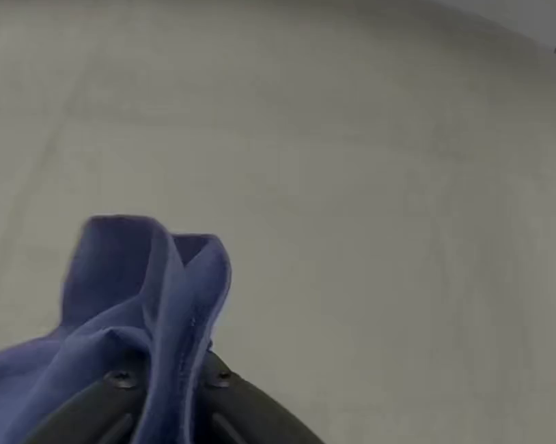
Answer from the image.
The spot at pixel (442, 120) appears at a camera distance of 38.7 cm.
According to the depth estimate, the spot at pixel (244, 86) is 34.1 cm from the camera.
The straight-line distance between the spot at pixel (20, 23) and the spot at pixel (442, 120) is 50.1 cm.
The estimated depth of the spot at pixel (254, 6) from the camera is 47.8 cm.
